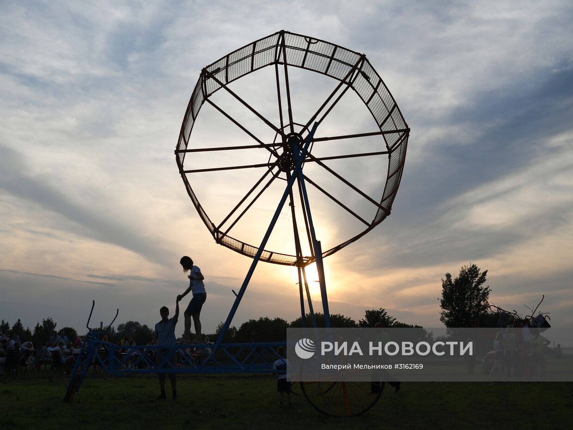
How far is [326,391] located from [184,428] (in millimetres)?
3898

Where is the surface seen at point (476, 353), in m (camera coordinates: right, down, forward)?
(15.87, 11.51, 44.63)

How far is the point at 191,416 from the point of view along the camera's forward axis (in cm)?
1179

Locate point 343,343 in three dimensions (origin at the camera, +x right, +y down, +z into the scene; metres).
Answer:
(1.39, 3.10, 12.94)

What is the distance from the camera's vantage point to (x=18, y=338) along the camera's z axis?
26.4 meters

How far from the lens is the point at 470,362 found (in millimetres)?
24798

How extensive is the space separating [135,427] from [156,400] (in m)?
4.33

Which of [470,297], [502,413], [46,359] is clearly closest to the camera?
[502,413]

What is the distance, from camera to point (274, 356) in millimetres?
13664

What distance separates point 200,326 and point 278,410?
2930mm

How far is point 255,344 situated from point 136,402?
12.4 ft

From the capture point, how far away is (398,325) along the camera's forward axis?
63970mm

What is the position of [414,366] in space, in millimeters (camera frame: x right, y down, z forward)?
(5737, 6754, 23954)

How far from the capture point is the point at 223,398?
1564cm

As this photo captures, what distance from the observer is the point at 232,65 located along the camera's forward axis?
53.4 ft

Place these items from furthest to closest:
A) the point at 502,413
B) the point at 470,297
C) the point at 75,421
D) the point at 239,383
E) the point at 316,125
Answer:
the point at 470,297 > the point at 239,383 > the point at 316,125 > the point at 502,413 > the point at 75,421

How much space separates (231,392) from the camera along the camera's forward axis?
57.9 feet

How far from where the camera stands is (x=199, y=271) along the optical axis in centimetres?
1416

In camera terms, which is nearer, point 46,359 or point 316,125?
point 316,125

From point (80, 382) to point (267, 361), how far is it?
16.3 ft

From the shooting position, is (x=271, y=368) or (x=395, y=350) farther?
(x=395, y=350)

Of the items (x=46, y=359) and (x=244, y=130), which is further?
(x=46, y=359)

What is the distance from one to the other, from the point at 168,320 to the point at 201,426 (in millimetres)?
4894
